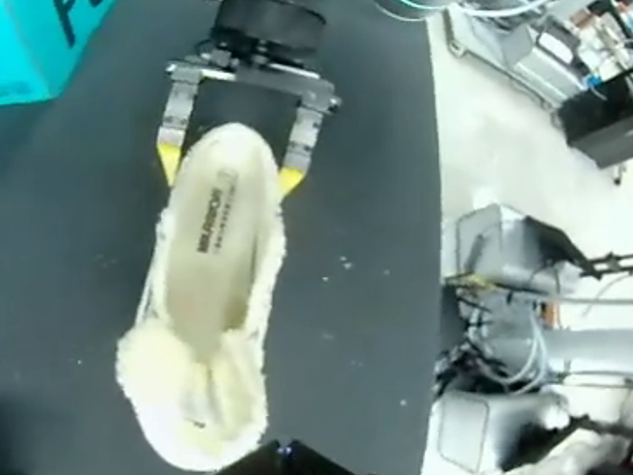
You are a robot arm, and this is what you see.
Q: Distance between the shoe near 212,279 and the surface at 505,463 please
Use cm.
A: 103.3 cm
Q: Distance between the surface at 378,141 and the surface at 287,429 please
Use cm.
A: 30.0 cm
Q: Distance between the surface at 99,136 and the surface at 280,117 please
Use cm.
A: 17.2 cm
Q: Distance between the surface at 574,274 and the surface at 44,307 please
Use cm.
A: 140.4 cm
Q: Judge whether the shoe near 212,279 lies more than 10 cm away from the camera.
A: Yes
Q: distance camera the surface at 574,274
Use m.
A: 1.060 m
